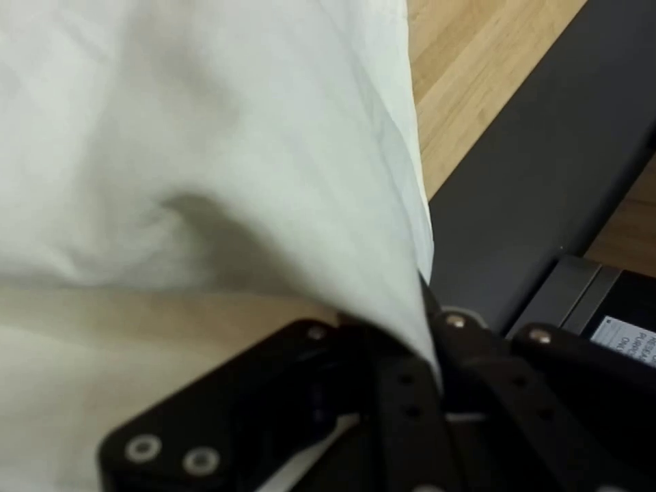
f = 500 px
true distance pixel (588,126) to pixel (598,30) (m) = 0.39
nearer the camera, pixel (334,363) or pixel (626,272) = pixel (334,363)
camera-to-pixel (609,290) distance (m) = 2.22
